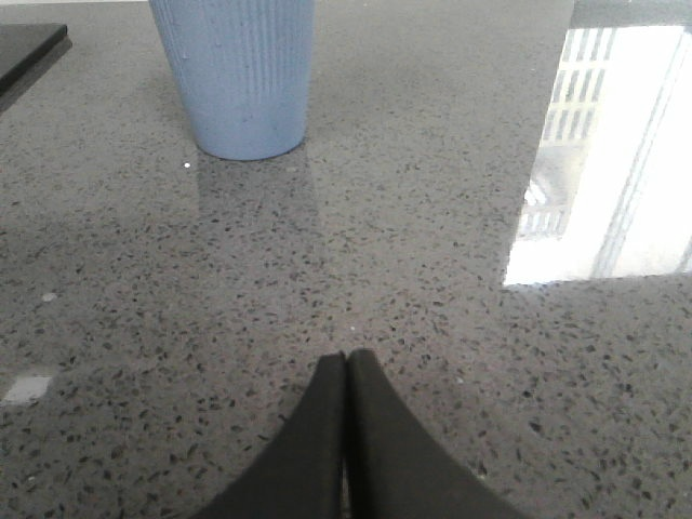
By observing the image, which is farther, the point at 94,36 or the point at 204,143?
the point at 94,36

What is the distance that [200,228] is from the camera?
0.710 feet

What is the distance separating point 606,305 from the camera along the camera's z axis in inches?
7.26

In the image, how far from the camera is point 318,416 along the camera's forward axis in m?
0.086

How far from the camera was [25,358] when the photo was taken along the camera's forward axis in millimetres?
162

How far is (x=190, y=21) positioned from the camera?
21.5 cm

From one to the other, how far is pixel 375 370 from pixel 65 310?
4.89 inches

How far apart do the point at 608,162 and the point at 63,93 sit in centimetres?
31.4

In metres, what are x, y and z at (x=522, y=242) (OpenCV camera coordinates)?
(0.069, -0.002, 0.212)

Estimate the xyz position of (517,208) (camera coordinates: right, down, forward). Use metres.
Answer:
(0.073, -0.018, 0.232)

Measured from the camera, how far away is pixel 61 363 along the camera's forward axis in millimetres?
160

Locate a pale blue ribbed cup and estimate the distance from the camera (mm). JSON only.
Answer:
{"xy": [235, 70], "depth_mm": 228}

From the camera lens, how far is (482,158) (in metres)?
0.268

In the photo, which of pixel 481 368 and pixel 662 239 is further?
pixel 662 239

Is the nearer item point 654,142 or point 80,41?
point 654,142

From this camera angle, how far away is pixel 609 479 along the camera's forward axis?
0.134 meters

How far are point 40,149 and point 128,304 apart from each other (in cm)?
13.7

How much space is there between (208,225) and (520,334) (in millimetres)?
128
